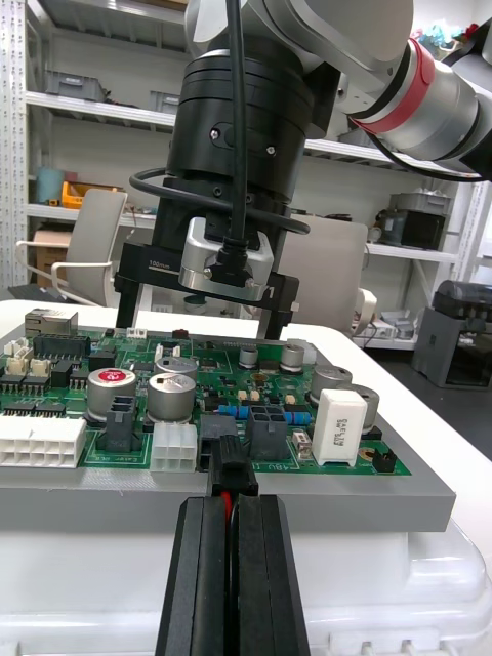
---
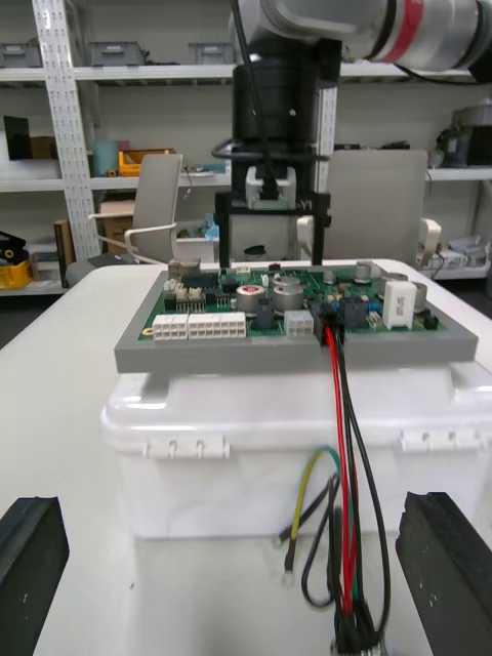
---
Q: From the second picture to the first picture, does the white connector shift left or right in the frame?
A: left
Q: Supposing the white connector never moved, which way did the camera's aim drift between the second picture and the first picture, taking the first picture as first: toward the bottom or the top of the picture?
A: the bottom
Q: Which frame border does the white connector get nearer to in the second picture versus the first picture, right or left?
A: right
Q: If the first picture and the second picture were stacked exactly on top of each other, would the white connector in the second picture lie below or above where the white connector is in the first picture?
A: above
